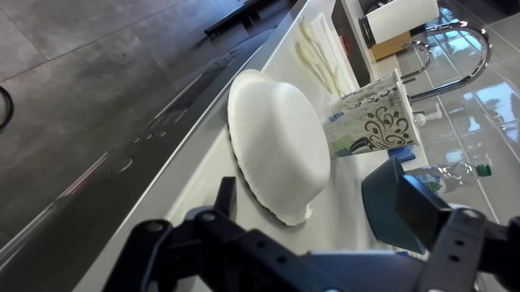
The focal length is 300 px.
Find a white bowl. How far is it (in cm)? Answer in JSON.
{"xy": [277, 134], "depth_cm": 22.9}
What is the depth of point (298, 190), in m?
0.24
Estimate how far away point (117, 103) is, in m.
1.09
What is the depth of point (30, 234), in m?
0.23
